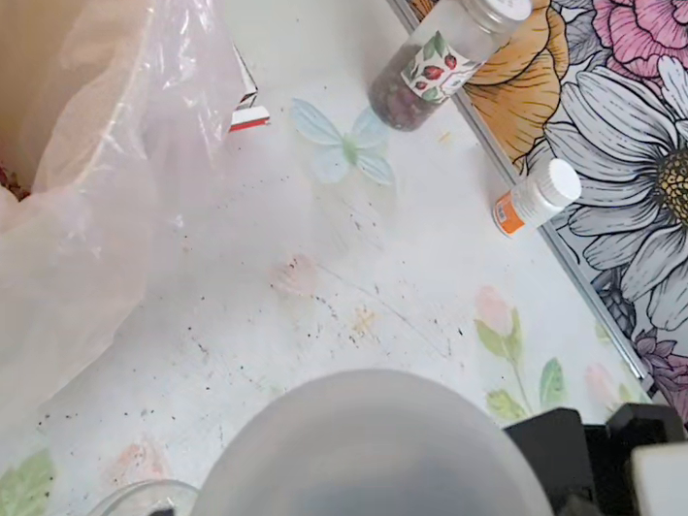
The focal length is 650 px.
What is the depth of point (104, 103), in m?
0.189
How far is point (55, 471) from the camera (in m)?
0.369
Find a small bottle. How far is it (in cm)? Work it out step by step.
Pixel: (483, 7)
Opposite edges: (421, 22), (475, 71)
Apparent size = sqrt((475 - 421)**2 + (71 - 22)**2) = 73 px
True size ~ 6.3 cm
Depth = focal length * true size / apparent size = 650 * 6.3 / 73 = 56.1 cm
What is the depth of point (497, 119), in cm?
79.9
